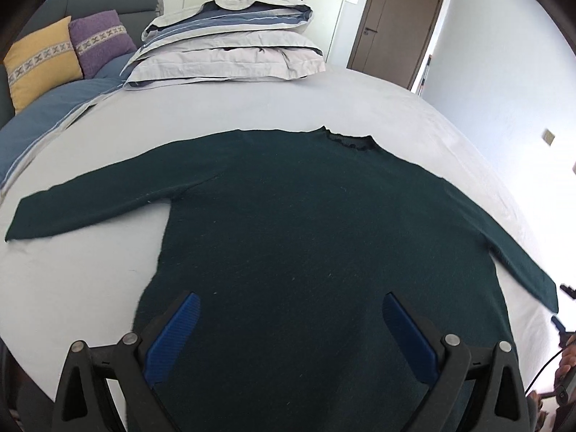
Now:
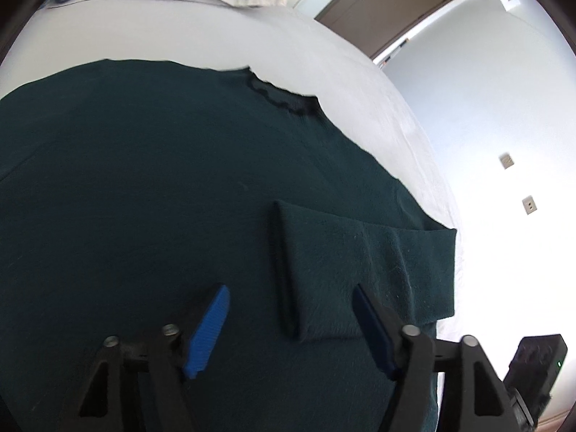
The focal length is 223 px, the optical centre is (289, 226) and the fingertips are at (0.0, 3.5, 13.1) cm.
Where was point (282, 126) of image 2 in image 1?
[356, 158]
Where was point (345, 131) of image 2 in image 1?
[396, 154]
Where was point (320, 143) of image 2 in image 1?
[381, 164]
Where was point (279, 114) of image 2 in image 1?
[352, 152]
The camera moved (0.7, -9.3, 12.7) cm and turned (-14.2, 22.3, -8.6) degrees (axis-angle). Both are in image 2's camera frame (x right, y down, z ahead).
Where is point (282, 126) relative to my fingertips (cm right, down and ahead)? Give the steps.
Match in image 1: (356, 158)
Lens distortion: small
Corrected for the turn = (356, 158) rotated by (14.2, -22.3, 8.6) degrees = (284, 102)
Parallax in y = 102 − 126 = -24 px
Pixels from centre = 102 − 226 = -124 px
Depth = (focal length × move down − pixels from centre × move ahead) / parallax = (223 × (-9.3) − (-124) × 12.7) / (-24) = (-2073.9 − (-1574.8)) / (-24) = -499.1 / (-24) = 20.8 cm
Right of the camera ≈ -0.7 cm
Down from the camera ≈ -10.1 cm
Offset = (right, down, depth) − fingertips = (-0.7, -10.1, 20.8) − (0.0, 3.5, 13.1) = (-0.7, -13.6, 7.7) cm
Between the fingers? no
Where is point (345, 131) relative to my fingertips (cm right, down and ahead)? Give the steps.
Match in image 1: (396, 154)
Lens distortion: too large to triangulate
Estimated depth ≈ 30.1 cm
Right of the camera ≈ 8.2 cm
Down from the camera ≈ -14.2 cm
Offset = (right, down, depth) − fingertips = (8.2, -14.2, 30.1) − (0.0, 3.5, 13.1) = (8.2, -17.7, 17.0) cm
Between the fingers? no
